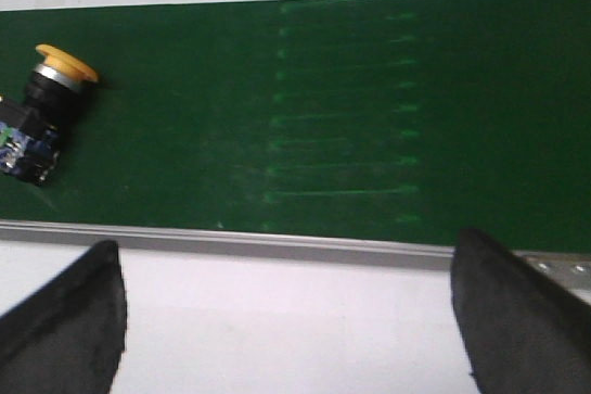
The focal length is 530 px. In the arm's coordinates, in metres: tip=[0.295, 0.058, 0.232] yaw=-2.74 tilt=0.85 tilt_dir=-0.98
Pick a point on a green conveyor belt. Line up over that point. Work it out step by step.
Green conveyor belt: pixel (418, 117)
Where the gripper would land: (376, 355)
Offset right in the picture ≈ 0.037 m
Offset up in the picture ≈ 0.111 m
Picture right, in the arm's axes = (cos(yaw), sin(yaw)) = (cos(-2.74), sin(-2.74)) = (-0.920, -0.391)
Picture up, in the arm's axes = (-sin(yaw), cos(yaw)) = (0.391, -0.920)
Move = offset right × picture right + offset up × picture up = 0.037 × (-0.920, -0.391) + 0.111 × (0.391, -0.920) = (0.009, -0.117) m
Goal = tip + move = (0.295, 0.058) + (0.009, -0.117) = (0.304, -0.059) m
Length of the move = √(0.009² + (-0.117)²) = 0.117 m
Lined up to begin with (within 0.02 m)? 0.117 ≥ 0.02, so no
